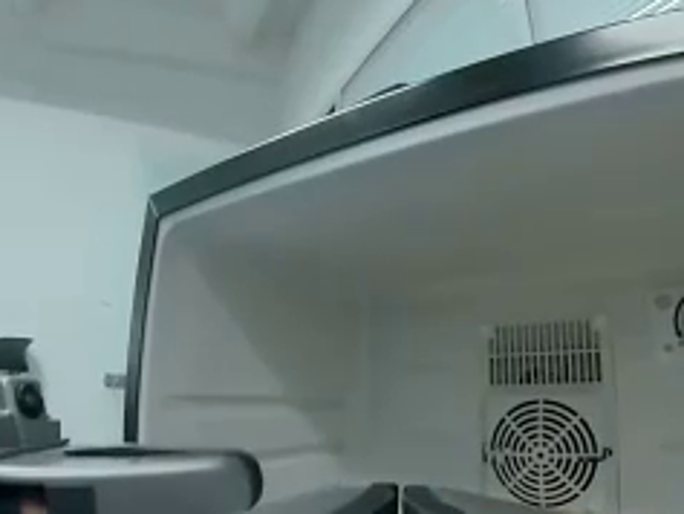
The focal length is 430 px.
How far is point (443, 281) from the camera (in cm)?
37.5
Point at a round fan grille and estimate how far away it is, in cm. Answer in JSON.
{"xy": [541, 449], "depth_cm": 30.6}
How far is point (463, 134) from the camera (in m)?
0.161
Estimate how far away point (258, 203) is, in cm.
22.4
